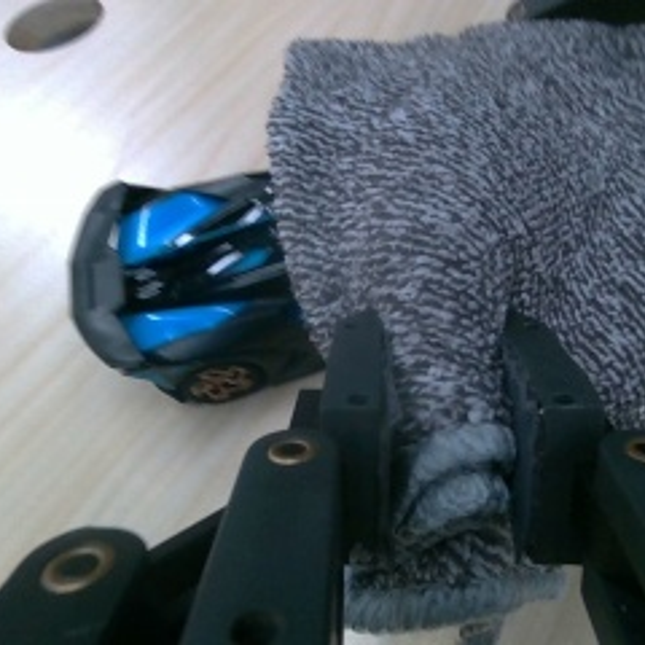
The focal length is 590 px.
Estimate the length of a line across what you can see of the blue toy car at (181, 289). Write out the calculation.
Physical size ~ 6.8 cm
Edges: (153, 189), (214, 401)
Apparent size = sqrt((214 - 153)**2 + (401 - 189)**2) = 221 px
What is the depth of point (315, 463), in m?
0.070
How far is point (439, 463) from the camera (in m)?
0.085
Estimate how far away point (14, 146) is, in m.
0.245
